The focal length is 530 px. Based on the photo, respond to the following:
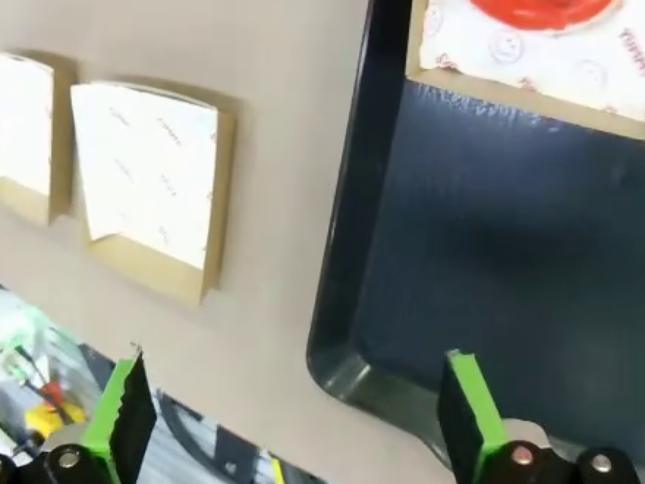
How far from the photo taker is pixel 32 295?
526mm

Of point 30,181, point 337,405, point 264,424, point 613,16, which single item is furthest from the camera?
point 30,181

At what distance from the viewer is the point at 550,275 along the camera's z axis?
0.916 ft

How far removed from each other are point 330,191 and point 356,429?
0.177 m

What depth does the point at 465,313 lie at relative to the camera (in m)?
0.308

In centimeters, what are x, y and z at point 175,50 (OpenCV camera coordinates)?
(-10.3, -13.5, 35.0)

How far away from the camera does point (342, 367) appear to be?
34.5cm

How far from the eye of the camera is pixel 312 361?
1.104 feet

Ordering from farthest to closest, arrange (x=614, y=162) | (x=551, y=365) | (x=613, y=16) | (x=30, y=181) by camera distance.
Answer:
(x=30, y=181), (x=551, y=365), (x=614, y=162), (x=613, y=16)

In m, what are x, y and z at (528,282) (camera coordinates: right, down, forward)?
(0.116, 0.023, 0.286)

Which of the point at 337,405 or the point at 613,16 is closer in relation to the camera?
the point at 613,16

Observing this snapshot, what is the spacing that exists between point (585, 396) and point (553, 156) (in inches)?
5.78

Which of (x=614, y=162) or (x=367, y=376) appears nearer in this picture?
(x=614, y=162)

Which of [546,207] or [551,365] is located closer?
[546,207]

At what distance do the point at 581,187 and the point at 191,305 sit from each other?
0.978ft

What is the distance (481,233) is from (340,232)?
80mm

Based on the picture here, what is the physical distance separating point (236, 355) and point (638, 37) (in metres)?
0.349

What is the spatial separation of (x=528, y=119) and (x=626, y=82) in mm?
57

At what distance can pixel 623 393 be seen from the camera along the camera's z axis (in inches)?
10.93

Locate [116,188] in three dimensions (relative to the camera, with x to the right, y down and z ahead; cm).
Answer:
(-16.4, -4.2, 40.2)

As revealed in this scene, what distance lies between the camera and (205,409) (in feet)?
1.467

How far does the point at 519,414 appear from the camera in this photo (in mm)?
312

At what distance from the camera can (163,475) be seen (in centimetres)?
76.2
